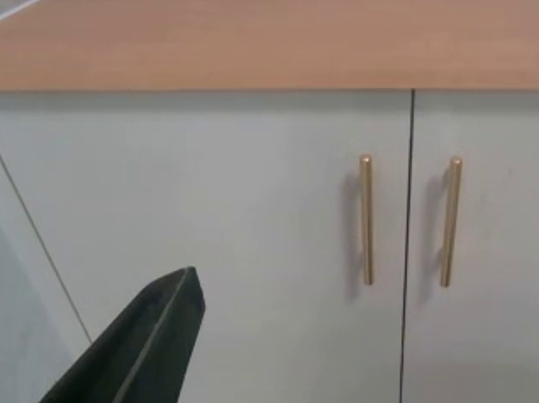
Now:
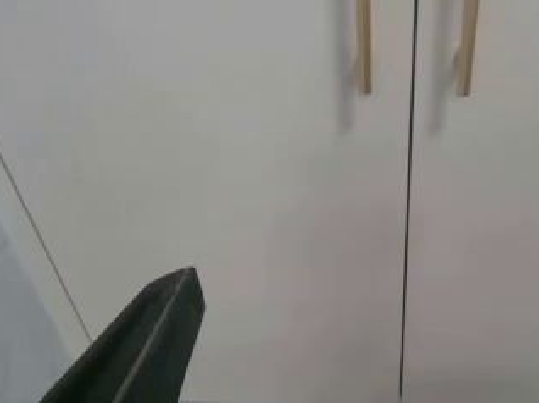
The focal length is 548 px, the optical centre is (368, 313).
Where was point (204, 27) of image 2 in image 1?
[242, 237]
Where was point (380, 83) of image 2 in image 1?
[380, 274]
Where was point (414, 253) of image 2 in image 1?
[408, 379]
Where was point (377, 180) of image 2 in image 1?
[377, 331]
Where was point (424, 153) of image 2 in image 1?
[415, 315]
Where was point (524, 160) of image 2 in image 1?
[495, 319]
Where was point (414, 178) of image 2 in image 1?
[407, 331]
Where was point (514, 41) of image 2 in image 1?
[483, 246]
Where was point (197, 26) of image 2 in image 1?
[237, 236]
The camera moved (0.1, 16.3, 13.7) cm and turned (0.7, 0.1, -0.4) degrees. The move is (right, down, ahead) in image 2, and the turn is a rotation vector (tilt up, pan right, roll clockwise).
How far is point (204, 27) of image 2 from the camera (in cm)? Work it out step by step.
In image 1: (242, 237)
Lens distortion: small
Without the rotation = (242, 237) rotated by (-0.7, -0.1, 0.4) degrees = (242, 243)
Shift in y = 243 - 27 = 216 px
Pixels from centre = 243 - 313 = -70 px
Depth = (focal length * move down - pixels from centre * move ahead) / shift = (548 * 16.3 - (-70) * 13.7) / 216 = (8932.4 - (-959)) / 216 = 9891.4 / 216 = 45.8 cm
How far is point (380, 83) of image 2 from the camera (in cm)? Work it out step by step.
In image 1: (380, 274)
Lens distortion: small
Without the rotation = (380, 274) rotated by (-0.7, -0.1, 0.4) degrees = (379, 281)
Shift in y = 281 - 83 = 198 px
Pixels from centre = 281 - 313 = -32 px
Depth = (focal length * move down - pixels from centre * move ahead) / shift = (548 * 16.3 - (-32) * 13.7) / 198 = (8932.4 - (-438.4)) / 198 = 9370.8 / 198 = 47.3 cm
